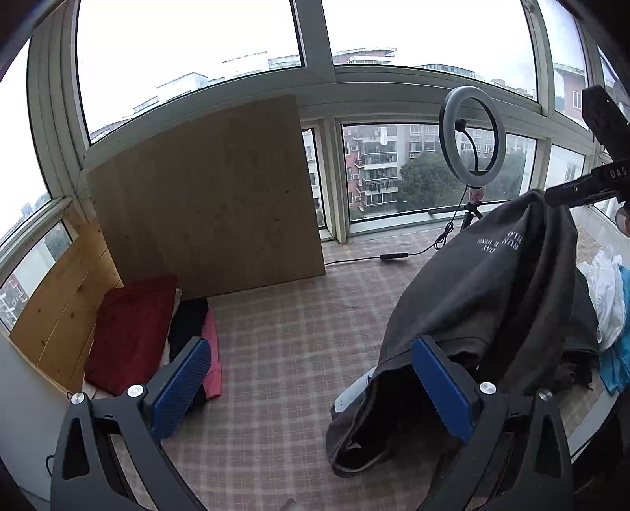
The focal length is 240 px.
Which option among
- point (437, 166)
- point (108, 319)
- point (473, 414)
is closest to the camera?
point (473, 414)

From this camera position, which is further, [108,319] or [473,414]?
[108,319]

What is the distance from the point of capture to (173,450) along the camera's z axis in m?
0.277

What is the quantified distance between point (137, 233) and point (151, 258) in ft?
0.239

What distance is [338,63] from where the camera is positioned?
0.408 meters

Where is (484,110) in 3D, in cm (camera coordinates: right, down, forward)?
(47.4, -42.4, 42.8)

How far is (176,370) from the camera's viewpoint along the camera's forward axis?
0.252 feet

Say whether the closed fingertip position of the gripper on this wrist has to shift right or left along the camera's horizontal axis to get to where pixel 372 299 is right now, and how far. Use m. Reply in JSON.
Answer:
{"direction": "right", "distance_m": 0.129}

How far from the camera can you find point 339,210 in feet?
2.024

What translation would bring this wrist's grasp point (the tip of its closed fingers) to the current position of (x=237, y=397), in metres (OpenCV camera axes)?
(-0.127, 0.195, 0.230)

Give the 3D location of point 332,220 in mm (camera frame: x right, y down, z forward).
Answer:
(59, -120, 644)

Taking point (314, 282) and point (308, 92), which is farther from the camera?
point (314, 282)

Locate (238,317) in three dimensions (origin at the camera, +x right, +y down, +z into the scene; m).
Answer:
(-0.160, 0.114, 0.505)

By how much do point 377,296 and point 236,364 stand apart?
1.041 feet

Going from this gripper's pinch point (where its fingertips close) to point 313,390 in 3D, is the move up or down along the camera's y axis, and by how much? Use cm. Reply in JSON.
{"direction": "down", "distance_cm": 17.1}

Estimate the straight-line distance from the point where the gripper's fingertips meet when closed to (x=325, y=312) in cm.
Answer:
36.2

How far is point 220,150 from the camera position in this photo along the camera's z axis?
418 millimetres

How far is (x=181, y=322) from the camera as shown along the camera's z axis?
1.373 feet

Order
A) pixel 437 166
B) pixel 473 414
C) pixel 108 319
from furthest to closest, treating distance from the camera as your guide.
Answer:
1. pixel 437 166
2. pixel 108 319
3. pixel 473 414

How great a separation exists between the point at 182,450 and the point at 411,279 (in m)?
0.587

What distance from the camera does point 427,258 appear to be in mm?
568

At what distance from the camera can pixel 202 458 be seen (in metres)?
0.272

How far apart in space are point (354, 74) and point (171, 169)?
1.498ft

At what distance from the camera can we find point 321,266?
22.08 inches

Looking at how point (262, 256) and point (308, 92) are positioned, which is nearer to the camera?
point (308, 92)

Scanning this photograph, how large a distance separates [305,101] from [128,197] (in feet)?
1.474

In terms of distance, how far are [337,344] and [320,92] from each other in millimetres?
503
